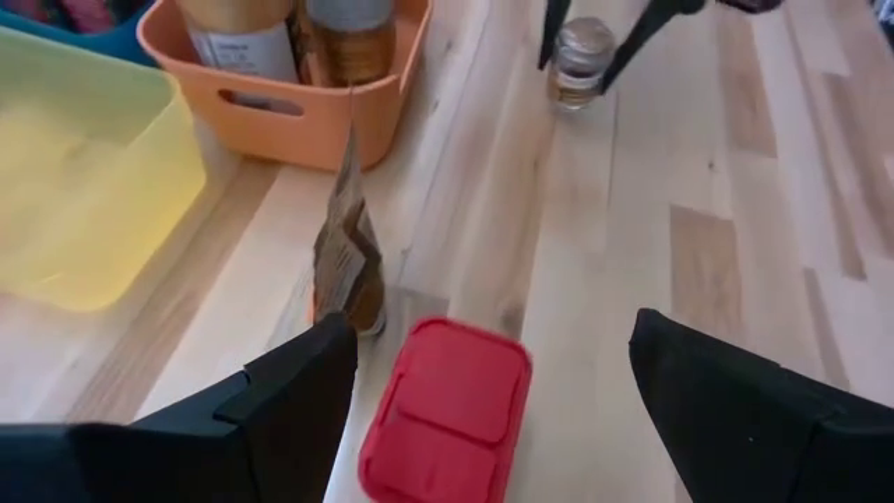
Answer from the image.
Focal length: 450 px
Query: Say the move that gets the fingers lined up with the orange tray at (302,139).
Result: That's 10.0 cm to the left and 2.9 cm up.
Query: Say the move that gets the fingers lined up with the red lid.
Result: That's 1.3 cm to the left and 5.1 cm down.
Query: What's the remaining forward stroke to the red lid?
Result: 2.4 cm along the approach axis.
